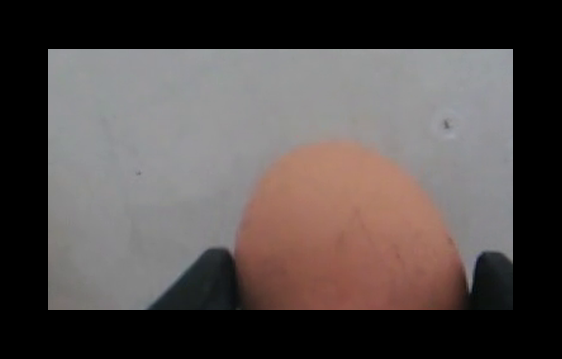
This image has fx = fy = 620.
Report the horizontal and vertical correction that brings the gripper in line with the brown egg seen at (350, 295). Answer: Left 0.0 inches, up 0.4 inches
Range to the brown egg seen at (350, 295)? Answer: 4.1 inches
